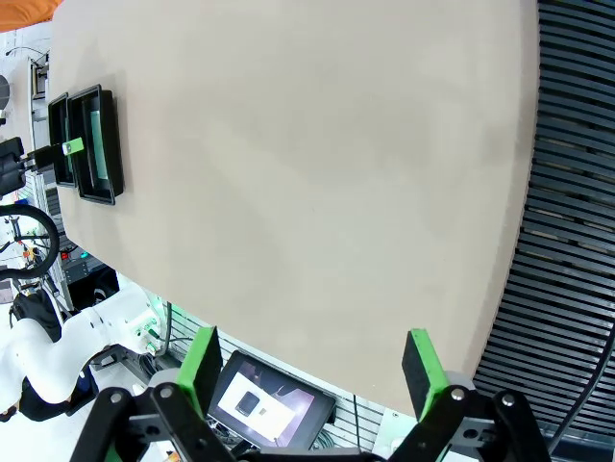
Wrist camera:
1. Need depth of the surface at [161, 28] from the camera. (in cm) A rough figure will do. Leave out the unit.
35
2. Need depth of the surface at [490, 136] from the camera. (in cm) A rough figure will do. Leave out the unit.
21
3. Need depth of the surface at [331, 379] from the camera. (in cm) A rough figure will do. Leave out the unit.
38
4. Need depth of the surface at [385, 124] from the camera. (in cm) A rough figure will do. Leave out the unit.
26
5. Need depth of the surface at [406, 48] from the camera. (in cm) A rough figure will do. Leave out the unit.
23
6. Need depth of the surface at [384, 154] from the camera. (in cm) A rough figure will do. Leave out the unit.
26
